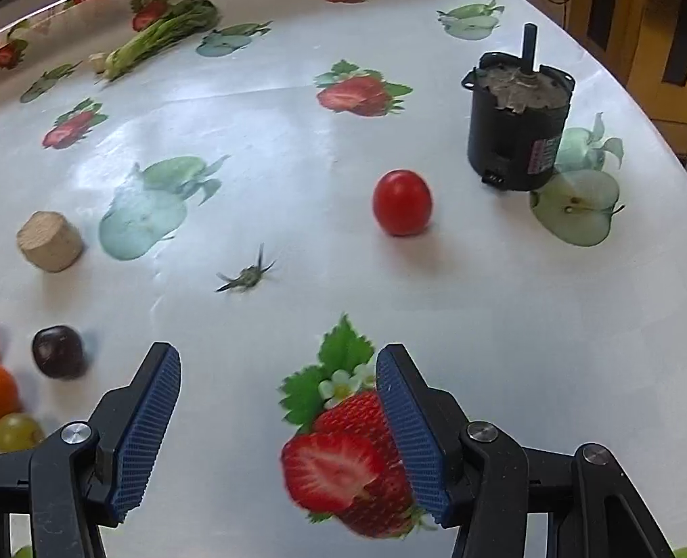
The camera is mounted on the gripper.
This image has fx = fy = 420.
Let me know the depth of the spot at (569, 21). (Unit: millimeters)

About 1039 millimeters

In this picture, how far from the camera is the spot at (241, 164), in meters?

About 0.26 meters

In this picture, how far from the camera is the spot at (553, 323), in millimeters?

About 181 millimeters

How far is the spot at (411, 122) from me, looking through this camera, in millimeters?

About 273 millimeters

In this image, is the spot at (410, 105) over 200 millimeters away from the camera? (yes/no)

Yes

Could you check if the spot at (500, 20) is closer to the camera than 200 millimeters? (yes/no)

No

